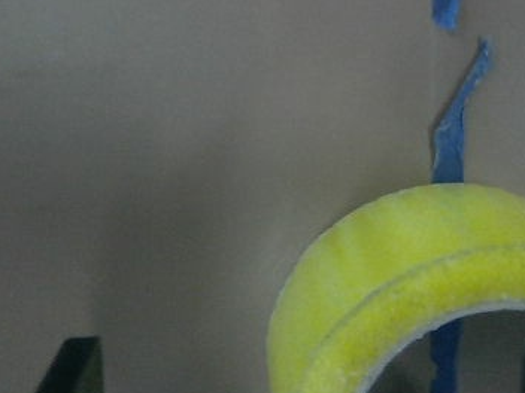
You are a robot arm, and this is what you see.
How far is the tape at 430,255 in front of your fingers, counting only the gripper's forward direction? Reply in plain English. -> Depth-wise, along the approach, the tape at 430,255 lies in front of the fingers by 1.5 cm.
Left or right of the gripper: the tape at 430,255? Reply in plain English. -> Aligning the TCP with the tape at 430,255 requires a shift to the right.
